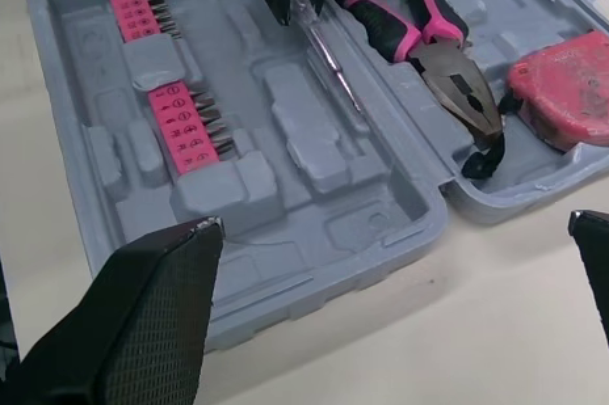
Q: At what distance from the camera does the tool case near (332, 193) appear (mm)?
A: ~192 mm
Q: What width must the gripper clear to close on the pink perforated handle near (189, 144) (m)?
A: ~0.015 m
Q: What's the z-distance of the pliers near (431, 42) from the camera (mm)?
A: ~241 mm
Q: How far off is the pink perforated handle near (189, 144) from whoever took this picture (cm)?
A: ~19.5 cm
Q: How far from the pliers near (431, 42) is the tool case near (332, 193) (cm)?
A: ~9.6 cm
